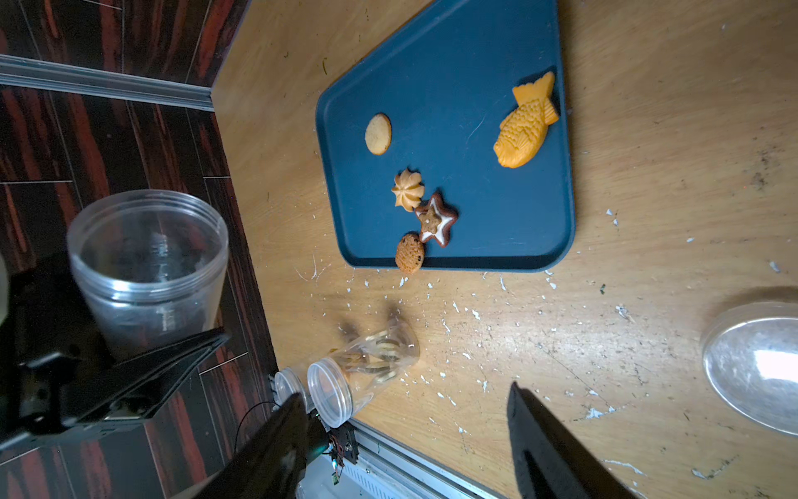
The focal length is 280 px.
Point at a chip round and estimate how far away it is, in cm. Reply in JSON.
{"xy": [409, 254], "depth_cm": 30.9}
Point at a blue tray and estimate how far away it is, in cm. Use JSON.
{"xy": [475, 65], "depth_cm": 23.5}
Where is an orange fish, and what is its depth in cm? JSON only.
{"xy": [525, 123], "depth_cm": 20.5}
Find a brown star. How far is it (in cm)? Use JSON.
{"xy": [435, 220], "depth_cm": 27.3}
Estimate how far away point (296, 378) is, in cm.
36.3
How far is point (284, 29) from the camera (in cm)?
41.9
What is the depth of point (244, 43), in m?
0.517
